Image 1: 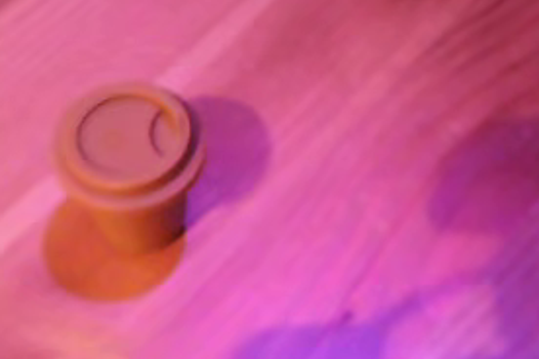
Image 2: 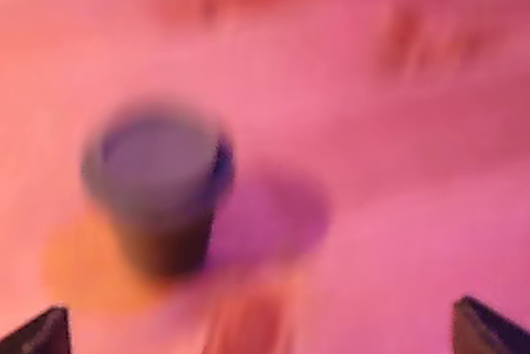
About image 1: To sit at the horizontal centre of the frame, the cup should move right.
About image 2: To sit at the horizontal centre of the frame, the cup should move right.
